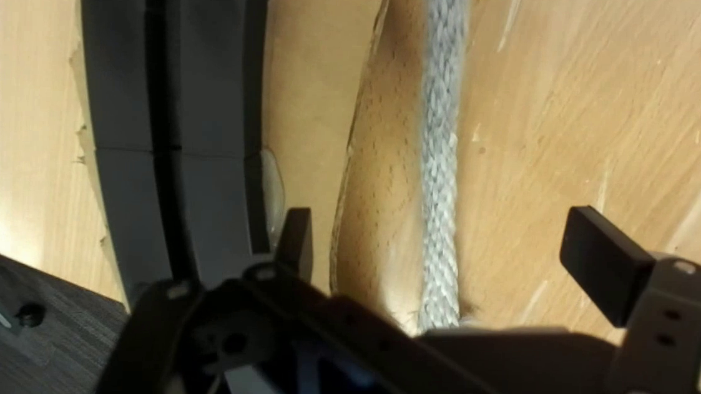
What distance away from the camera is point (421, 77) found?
235mm

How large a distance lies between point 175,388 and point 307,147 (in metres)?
0.132

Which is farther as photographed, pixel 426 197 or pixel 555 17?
pixel 426 197

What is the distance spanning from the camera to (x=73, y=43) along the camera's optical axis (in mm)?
270

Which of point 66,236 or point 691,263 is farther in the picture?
point 66,236

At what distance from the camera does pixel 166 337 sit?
90mm

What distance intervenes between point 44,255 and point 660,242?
1.250 ft

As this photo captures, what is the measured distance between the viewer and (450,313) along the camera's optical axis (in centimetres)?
26.6

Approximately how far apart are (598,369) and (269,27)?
0.164 m

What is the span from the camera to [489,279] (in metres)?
0.258

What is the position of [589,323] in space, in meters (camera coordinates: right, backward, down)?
(0.134, -0.252, 0.071)

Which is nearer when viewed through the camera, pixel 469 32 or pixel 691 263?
pixel 691 263

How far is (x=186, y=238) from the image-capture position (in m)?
0.205

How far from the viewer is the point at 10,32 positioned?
27.7cm

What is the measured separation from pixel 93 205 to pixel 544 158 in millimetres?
274

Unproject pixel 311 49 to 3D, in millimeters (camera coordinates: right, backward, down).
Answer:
(-15, -186, -59)

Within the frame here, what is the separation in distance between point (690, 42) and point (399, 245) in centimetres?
16.9

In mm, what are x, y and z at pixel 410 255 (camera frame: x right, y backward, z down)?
(35, -264, 34)

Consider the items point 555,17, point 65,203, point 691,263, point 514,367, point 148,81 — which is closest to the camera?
point 514,367

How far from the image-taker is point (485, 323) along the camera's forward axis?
0.266m

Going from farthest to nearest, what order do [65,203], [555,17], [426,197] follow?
1. [65,203]
2. [426,197]
3. [555,17]

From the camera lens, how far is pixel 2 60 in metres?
0.284

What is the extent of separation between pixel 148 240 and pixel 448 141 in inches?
6.02
